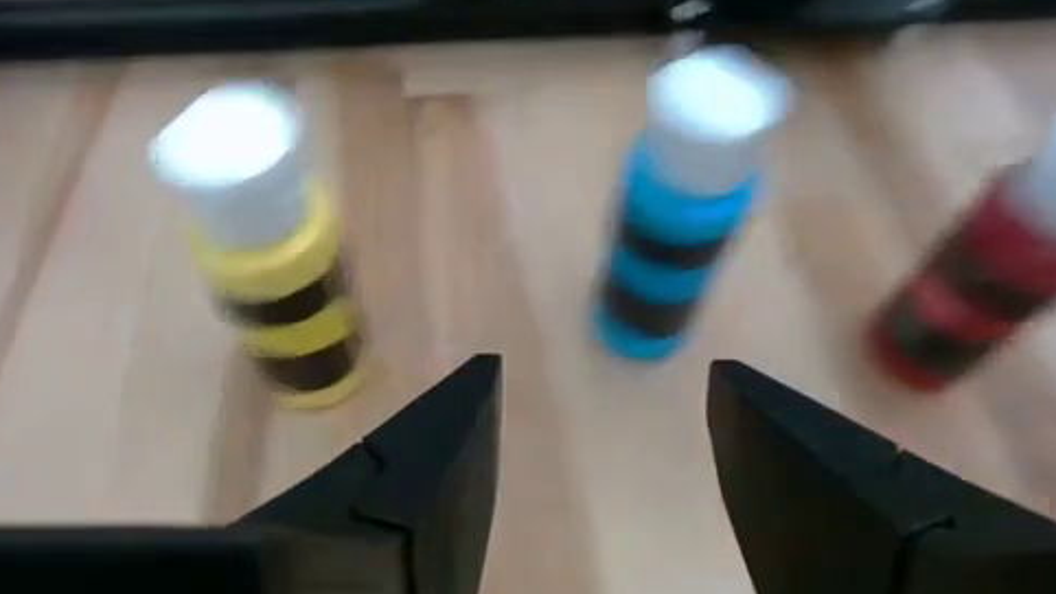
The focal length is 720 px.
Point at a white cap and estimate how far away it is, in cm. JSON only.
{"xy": [719, 93], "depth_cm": 15.4}
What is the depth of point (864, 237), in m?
0.264
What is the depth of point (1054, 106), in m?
0.312
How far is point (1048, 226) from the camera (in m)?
0.165
